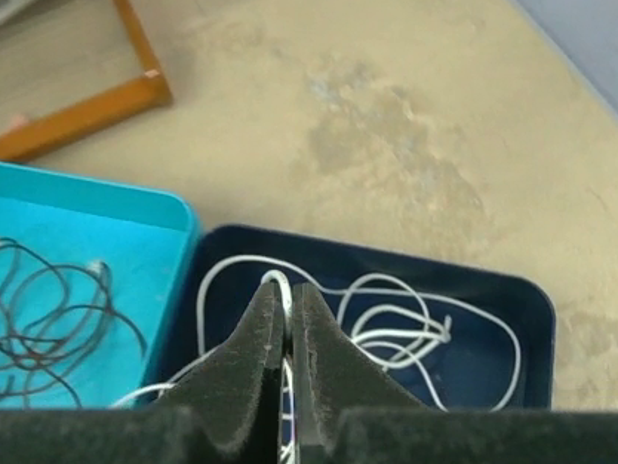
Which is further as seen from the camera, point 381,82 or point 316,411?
point 381,82

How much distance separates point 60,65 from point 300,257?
239 millimetres

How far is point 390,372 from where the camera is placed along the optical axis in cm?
35.6

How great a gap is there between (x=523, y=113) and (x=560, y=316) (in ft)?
0.455

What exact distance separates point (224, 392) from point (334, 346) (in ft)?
0.081

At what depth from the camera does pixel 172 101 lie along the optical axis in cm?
43.4

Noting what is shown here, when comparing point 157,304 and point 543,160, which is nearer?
point 157,304

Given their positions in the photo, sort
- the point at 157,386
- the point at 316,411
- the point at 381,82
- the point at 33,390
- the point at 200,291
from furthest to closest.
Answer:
the point at 381,82, the point at 33,390, the point at 200,291, the point at 157,386, the point at 316,411

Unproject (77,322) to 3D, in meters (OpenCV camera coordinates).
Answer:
(-0.138, 0.054, 0.380)

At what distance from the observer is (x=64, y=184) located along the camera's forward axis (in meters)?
0.370

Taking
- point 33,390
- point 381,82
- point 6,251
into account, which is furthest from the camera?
point 381,82

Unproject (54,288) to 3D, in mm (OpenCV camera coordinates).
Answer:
(-157, 35, 391)

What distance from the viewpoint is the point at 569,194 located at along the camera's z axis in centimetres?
39.8

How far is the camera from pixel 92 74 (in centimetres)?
44.8

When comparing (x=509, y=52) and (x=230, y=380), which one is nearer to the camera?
(x=230, y=380)

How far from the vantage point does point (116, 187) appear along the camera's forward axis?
1.167 ft

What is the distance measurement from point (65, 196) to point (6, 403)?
4.93 inches

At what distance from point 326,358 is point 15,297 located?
339mm

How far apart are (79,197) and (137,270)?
56 millimetres

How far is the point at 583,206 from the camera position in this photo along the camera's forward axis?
39.4 cm

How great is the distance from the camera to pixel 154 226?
40.4 centimetres

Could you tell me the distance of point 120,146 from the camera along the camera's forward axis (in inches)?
17.05

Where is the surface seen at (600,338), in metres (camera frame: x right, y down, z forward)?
(0.162, 0.059, 0.360)
